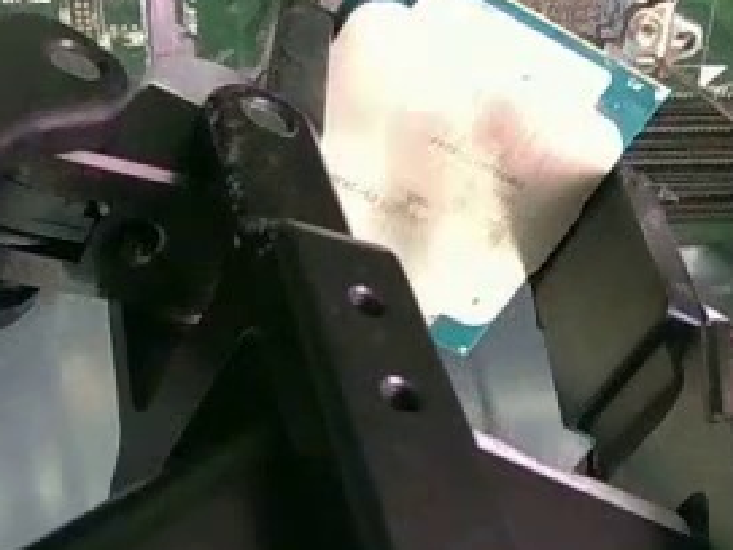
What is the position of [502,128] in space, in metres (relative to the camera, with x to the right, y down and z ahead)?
(0.018, -0.020, 0.143)

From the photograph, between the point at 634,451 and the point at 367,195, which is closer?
the point at 634,451

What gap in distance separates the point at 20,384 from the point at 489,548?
208mm

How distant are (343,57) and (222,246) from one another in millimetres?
47

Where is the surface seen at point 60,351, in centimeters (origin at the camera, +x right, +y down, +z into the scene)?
(-7.6, 1.9, 26.8)

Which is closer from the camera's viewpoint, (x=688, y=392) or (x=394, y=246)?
(x=688, y=392)

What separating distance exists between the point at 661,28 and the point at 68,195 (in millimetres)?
195

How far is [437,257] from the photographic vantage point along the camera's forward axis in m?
0.15

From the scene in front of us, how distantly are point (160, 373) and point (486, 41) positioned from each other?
63 mm

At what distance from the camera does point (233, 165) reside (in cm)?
10.0

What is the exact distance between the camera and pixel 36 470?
23.4 centimetres

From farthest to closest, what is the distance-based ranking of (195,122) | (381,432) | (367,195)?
(367,195) > (195,122) > (381,432)

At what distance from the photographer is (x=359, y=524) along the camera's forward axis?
6.8 centimetres

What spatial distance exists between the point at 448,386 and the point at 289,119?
4.1 cm

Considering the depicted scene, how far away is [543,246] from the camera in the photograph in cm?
15.3

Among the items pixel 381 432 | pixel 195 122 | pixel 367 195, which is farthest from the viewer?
pixel 367 195

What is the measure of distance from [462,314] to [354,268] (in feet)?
0.24

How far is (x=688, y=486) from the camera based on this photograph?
103mm

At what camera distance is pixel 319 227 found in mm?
96

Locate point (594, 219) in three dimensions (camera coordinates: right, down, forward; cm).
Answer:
(3.2, -0.8, 14.7)

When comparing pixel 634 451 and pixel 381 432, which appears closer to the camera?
pixel 381 432

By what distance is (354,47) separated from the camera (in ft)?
0.45

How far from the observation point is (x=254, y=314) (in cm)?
8.9
